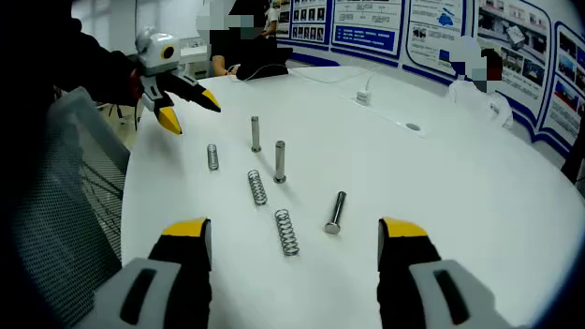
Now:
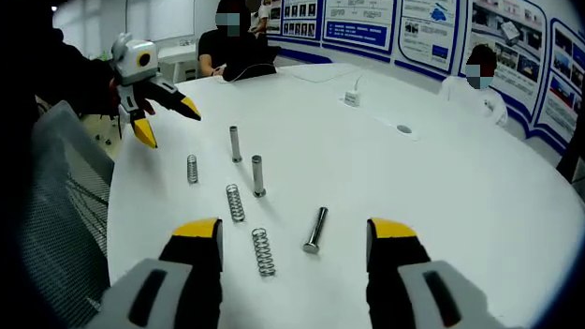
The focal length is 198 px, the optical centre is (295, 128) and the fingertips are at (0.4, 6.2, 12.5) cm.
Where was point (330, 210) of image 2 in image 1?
[348, 195]
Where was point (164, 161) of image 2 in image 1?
[183, 149]
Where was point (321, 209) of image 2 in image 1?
[340, 193]
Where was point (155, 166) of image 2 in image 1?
[175, 153]
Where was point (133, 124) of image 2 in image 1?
[157, 111]
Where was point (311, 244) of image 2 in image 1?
[332, 223]
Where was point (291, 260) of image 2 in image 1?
[313, 240]
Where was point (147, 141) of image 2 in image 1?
[172, 127]
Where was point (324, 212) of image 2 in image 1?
[343, 196]
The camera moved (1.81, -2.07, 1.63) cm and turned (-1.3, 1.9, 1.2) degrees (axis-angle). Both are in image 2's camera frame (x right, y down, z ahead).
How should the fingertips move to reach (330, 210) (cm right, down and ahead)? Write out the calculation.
In image 1: (348, 195)
Lens distortion: small
Without the rotation = (348, 195) rotated by (1.3, -1.9, -1.2) degrees = (342, 188)
Shift in y = 188 - 210 = -22 px
Pixels from centre = 188 - 128 = 60 px
Depth = (focal length * move down - pixels from centre * move ahead) / shift = (198 * (-2.07) - 60 * 1.63) / (-22) = (-409.86 - 97.8) / (-22) = -507.66 / (-22) = 23.1 cm
Right of the camera ≈ 4.5 cm
Down from the camera ≈ 10.2 cm
From the fingertips = (right, down, depth) - fingertips = (4.5, 10.2, 23.1) - (0.4, 6.2, 12.5) = (4.1, 4.0, 10.6) cm
Between the fingers? no
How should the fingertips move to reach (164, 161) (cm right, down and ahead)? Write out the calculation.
In image 1: (183, 149)
Lens distortion: too large to triangulate
Depth ≈ 27.5 cm
Right of the camera ≈ -21.8 cm
Down from the camera ≈ 5.4 cm
From the fingertips = (right, down, depth) - fingertips = (-21.8, 5.4, 27.5) - (0.4, 6.2, 12.5) = (-22.2, -0.8, 15.0) cm
Between the fingers? no
